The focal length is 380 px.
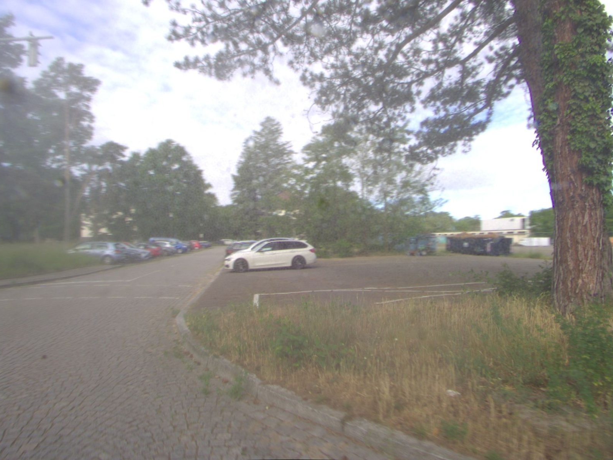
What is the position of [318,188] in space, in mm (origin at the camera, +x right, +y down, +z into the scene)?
(894, -2916, 27525)

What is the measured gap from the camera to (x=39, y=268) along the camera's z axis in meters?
16.2

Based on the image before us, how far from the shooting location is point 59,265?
17657mm

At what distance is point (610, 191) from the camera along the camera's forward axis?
580 cm

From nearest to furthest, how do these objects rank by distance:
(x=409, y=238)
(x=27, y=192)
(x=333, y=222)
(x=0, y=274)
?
(x=0, y=274)
(x=27, y=192)
(x=333, y=222)
(x=409, y=238)

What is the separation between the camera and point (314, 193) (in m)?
29.0

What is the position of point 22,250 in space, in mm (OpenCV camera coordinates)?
(-12734, 899, 16387)

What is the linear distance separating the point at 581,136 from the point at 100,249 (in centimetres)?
2486

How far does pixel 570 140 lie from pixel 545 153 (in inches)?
61.3

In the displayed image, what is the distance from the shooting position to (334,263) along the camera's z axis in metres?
21.2

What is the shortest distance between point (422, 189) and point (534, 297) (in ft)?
68.7

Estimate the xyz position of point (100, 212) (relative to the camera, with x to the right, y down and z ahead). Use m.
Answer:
(-37.52, -3.15, 67.18)

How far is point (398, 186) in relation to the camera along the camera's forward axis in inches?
1097

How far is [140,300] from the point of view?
9466 mm

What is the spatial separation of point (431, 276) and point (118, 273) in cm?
1416

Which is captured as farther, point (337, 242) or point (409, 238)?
point (409, 238)

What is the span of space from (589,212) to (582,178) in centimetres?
50

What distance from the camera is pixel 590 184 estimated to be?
5.77 metres

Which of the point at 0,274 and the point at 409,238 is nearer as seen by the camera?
the point at 0,274

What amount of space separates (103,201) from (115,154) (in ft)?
28.1

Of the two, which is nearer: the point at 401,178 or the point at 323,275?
the point at 323,275

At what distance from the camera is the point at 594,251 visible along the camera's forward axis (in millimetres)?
5812

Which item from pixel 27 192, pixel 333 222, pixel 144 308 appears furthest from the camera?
pixel 333 222
